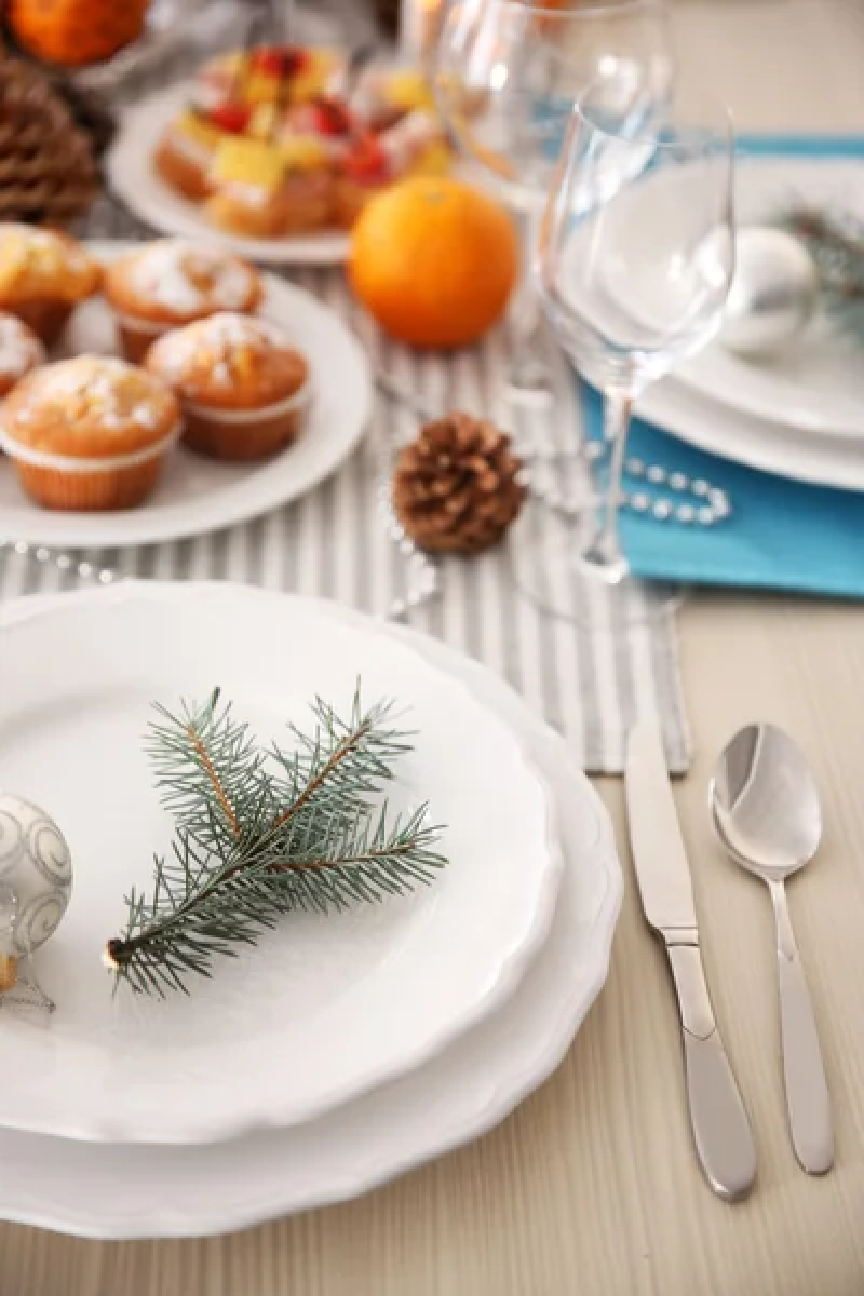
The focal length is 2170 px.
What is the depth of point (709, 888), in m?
0.759
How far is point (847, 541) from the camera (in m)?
0.914
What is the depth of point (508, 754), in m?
0.743
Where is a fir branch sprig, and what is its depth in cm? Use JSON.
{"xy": [264, 837], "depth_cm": 70.6}
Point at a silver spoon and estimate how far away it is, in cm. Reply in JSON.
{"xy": [780, 849], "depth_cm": 76.8}
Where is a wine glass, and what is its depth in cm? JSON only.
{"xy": [631, 277], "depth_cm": 84.8}
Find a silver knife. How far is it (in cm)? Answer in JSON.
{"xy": [685, 966], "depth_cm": 72.5}
